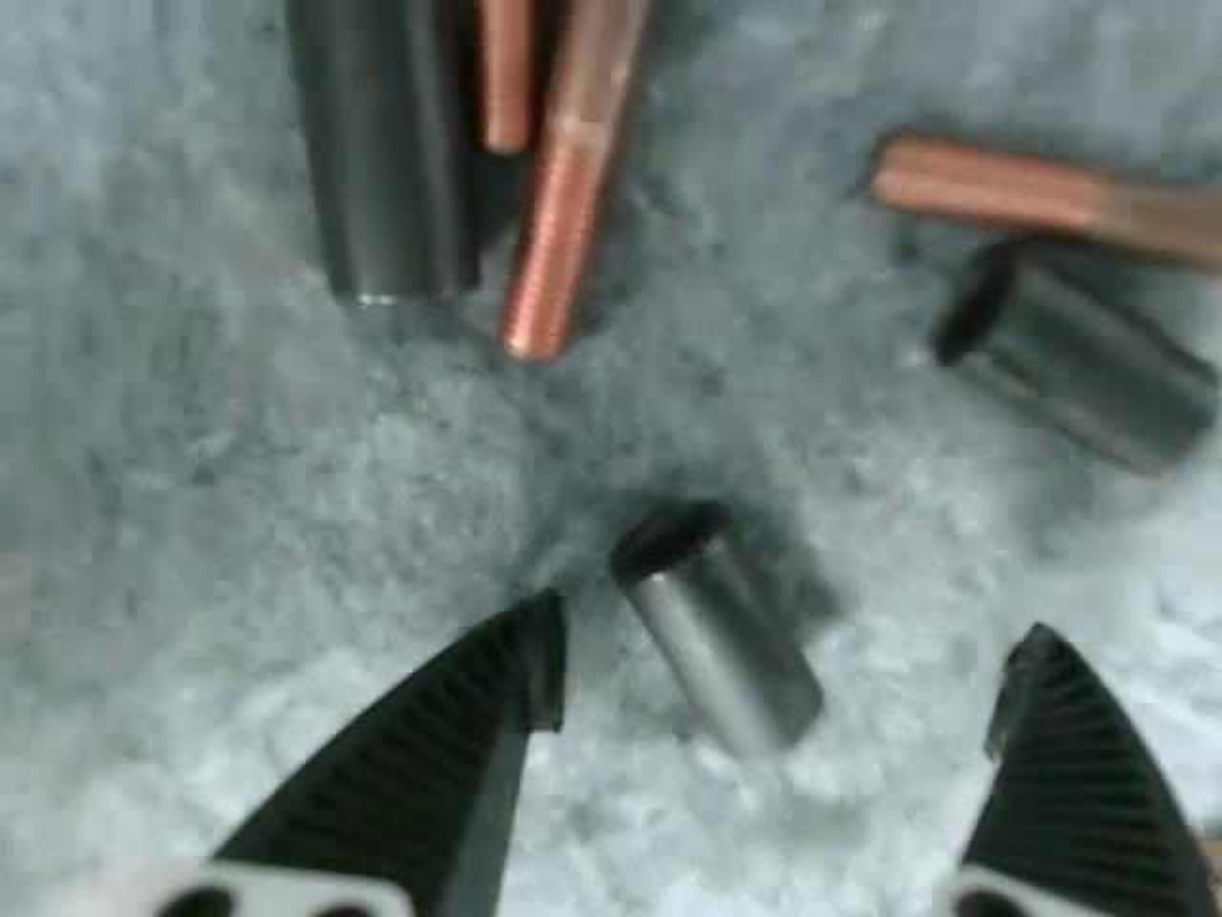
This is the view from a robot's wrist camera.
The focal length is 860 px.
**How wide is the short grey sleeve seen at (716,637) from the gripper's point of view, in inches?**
0.7 in.

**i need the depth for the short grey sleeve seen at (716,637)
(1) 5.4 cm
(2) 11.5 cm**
(2) 11.5 cm

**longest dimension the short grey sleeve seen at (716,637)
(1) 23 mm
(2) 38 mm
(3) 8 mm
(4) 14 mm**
(2) 38 mm

